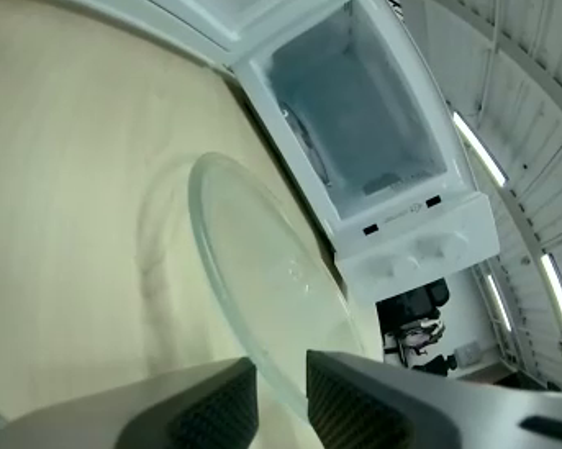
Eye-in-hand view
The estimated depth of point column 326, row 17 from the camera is 29.8 cm.
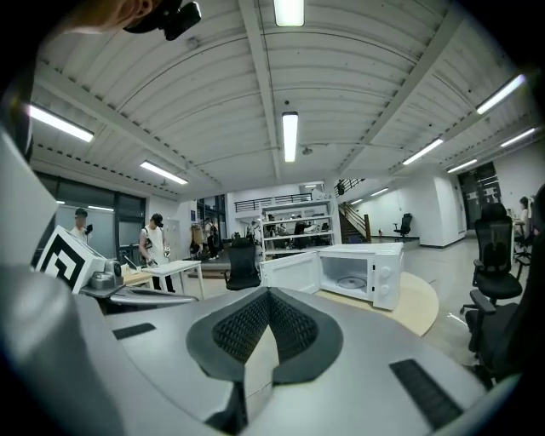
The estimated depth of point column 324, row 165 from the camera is 336.7 cm.
